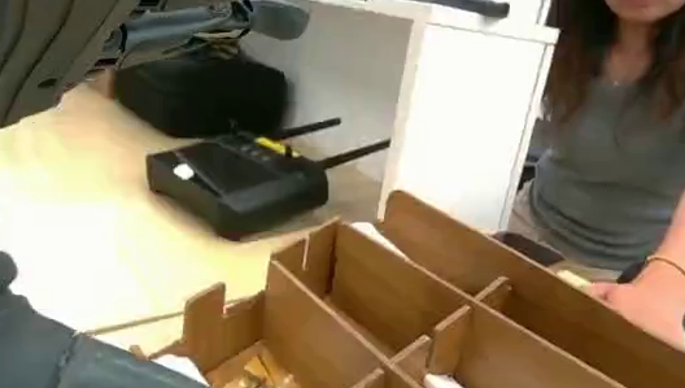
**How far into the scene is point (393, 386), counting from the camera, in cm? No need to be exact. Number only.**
22

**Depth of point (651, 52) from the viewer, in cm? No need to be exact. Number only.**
64

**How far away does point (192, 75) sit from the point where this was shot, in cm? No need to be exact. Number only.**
82

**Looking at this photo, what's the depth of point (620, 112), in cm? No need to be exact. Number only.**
68

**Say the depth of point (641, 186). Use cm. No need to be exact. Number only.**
71

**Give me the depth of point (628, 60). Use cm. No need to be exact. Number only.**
66

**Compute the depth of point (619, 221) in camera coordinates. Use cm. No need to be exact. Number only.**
74

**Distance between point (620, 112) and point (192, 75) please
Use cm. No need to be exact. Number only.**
59

